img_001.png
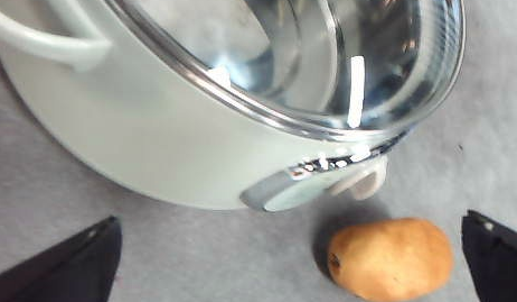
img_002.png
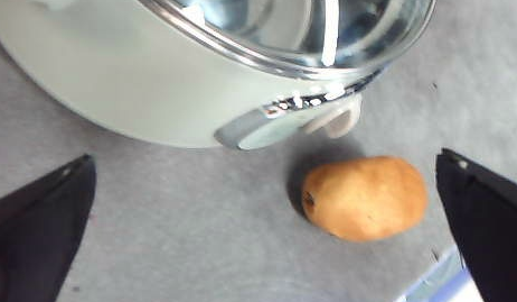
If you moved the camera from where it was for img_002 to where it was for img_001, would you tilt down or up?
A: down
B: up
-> B
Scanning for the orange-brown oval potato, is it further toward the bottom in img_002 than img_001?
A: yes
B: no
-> B
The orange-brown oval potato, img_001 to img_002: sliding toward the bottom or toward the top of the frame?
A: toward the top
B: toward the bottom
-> A
